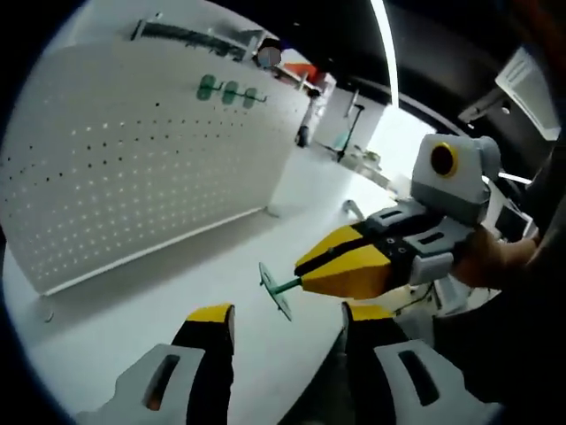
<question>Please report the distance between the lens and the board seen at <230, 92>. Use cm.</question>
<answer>27</answer>
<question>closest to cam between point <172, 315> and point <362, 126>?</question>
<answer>point <172, 315></answer>
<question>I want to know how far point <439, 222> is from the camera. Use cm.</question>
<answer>11</answer>
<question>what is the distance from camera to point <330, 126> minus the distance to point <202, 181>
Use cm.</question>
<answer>432</answer>
